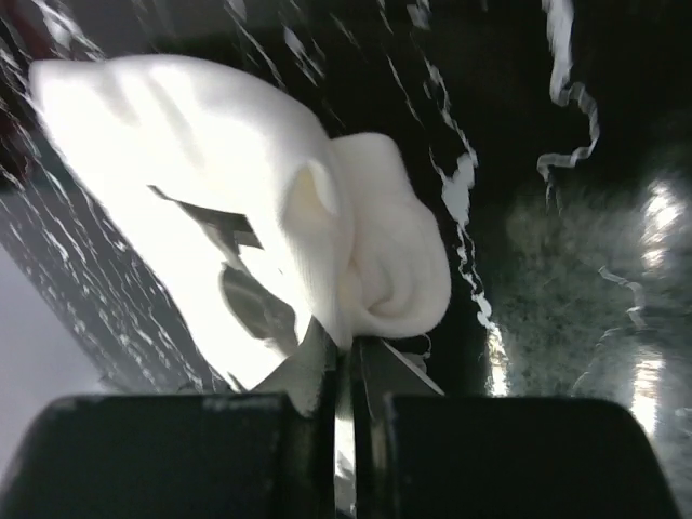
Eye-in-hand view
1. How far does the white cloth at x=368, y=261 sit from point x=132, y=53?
18.1 cm.
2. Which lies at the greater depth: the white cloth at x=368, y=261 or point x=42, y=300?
Point x=42, y=300.
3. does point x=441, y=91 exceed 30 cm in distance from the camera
No.
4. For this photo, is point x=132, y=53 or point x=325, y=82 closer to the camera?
Point x=325, y=82.
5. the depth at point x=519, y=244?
15.6 cm.
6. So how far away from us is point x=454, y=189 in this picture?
15.8 cm.
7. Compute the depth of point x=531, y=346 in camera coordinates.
18.0 cm.
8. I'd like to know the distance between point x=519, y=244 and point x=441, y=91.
6.2 cm.
